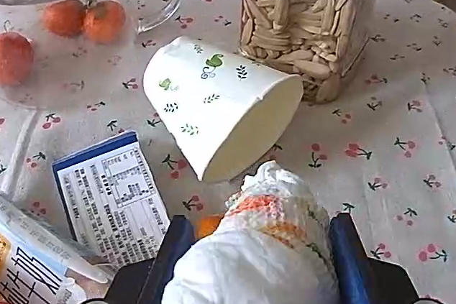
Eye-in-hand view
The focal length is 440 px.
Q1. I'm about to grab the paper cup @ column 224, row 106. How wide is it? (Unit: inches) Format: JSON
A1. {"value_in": 3.6}

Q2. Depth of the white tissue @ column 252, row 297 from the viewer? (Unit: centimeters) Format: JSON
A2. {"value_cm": 8.1}

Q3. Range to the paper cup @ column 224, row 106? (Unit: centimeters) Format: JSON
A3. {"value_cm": 24.7}

